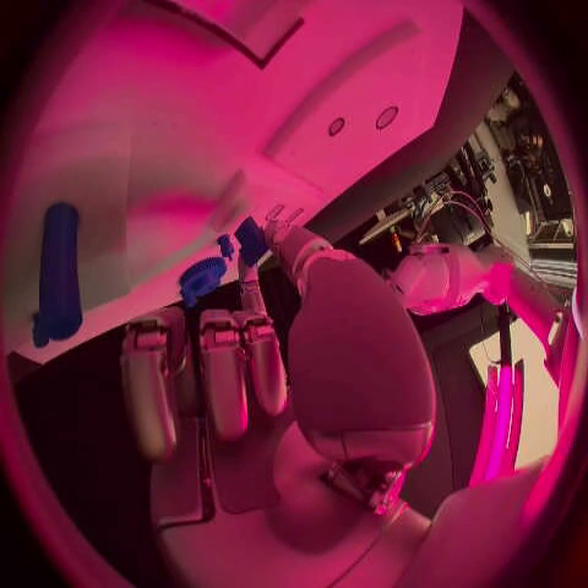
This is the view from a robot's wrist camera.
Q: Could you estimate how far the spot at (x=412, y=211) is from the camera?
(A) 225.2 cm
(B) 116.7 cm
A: B
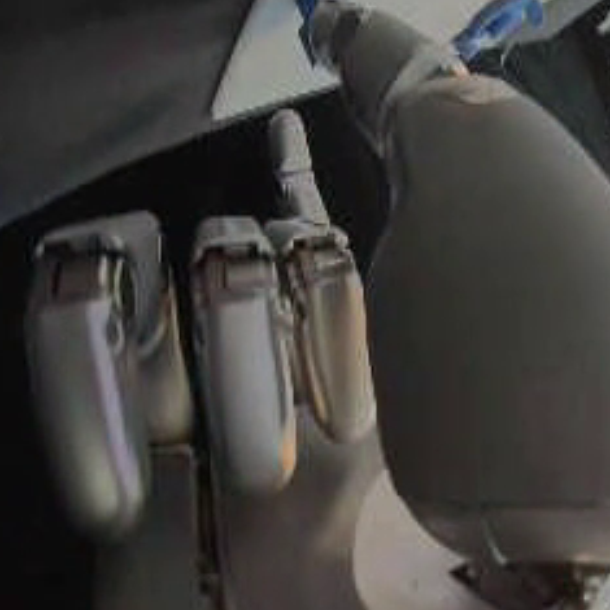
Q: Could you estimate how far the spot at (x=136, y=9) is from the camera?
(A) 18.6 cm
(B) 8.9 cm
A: B
